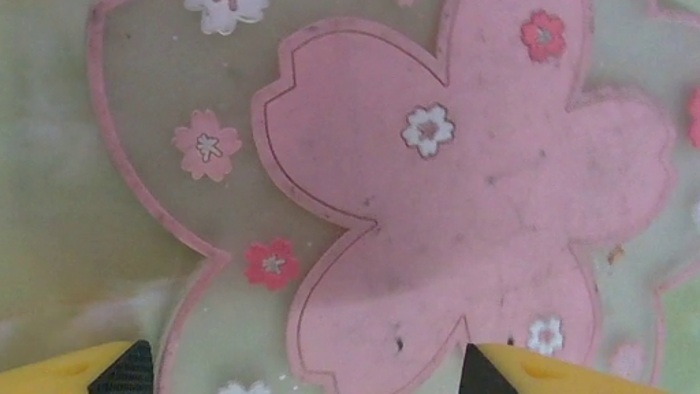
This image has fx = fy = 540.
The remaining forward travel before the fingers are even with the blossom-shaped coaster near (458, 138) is 29 millimeters.
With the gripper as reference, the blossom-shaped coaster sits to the right.
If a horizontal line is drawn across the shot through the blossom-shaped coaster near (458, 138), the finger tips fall below it.
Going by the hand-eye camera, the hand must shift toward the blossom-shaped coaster up.
